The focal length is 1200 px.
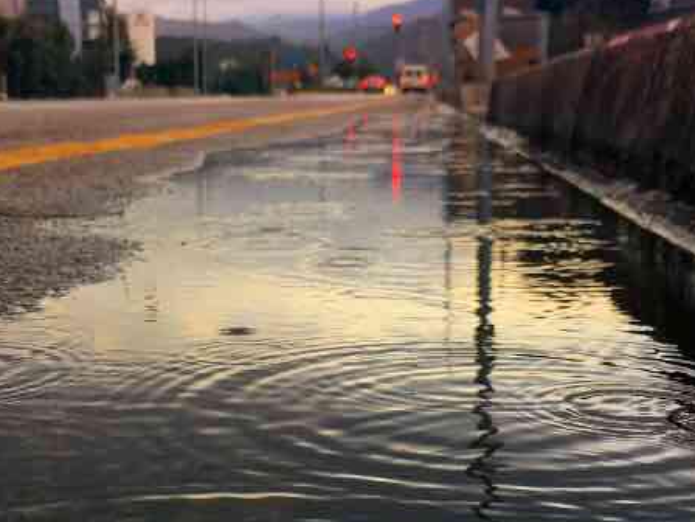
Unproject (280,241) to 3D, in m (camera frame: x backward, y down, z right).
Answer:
(-6.54, -0.10, -0.37)

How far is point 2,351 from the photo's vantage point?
361 centimetres

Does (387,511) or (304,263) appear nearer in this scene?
(387,511)

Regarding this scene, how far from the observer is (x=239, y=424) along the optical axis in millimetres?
2857

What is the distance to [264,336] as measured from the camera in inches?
154

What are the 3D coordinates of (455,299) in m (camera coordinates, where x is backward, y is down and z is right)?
(-4.73, 0.15, 0.42)

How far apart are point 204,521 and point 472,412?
3.31 ft

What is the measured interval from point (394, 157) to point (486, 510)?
12.9 m

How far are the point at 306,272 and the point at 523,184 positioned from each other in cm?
569

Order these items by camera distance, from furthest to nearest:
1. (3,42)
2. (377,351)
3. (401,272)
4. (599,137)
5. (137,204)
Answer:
(3,42), (599,137), (137,204), (401,272), (377,351)

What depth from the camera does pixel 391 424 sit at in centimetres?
287

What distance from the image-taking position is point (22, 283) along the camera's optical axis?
16.2 feet

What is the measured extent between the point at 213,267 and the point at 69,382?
229cm

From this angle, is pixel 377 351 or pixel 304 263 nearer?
pixel 377 351

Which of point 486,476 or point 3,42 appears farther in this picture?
point 3,42

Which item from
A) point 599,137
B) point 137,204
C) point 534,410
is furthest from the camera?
point 599,137

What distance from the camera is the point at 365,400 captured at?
3.11 meters

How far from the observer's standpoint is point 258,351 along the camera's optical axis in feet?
12.1

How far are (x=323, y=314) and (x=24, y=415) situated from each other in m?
1.60

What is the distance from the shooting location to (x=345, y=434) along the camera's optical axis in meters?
2.79

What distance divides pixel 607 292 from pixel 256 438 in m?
2.60

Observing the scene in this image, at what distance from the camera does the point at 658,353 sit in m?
3.80

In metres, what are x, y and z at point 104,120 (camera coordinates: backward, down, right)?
(-23.06, -2.70, -4.68)
